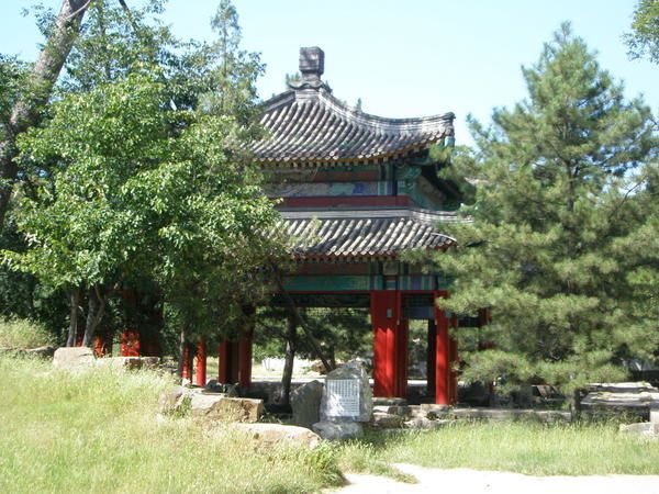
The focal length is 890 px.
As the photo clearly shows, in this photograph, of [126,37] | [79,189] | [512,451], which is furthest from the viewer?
[126,37]

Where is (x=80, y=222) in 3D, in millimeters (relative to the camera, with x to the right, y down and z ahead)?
(-4005, -398, 14344)

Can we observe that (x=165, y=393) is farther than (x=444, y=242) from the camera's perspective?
No

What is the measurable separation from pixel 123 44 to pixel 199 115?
252 cm

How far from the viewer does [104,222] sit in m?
14.3

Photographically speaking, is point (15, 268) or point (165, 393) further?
point (15, 268)

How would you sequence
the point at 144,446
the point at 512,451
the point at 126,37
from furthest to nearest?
the point at 126,37
the point at 512,451
the point at 144,446

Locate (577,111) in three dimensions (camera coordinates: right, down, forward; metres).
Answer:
(4.41, -2.42, 15.88)

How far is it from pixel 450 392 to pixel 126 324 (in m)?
7.46

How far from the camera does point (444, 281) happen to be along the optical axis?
19.0 m

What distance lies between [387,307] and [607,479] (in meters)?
8.23

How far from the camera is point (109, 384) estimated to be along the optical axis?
489 inches

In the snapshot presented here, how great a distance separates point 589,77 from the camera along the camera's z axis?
16109mm

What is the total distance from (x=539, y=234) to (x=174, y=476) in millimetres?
8548

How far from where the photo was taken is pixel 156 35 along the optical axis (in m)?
18.5

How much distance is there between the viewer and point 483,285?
1596cm

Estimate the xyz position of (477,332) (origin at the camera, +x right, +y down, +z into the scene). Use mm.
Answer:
(2712, 1563, 16359)

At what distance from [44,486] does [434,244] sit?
10929mm

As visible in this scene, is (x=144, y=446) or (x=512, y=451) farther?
(x=512, y=451)

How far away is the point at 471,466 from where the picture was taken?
485 inches

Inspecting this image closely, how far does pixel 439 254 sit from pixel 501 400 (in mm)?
5733

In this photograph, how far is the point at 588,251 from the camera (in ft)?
50.8

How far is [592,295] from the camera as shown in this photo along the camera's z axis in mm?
15664
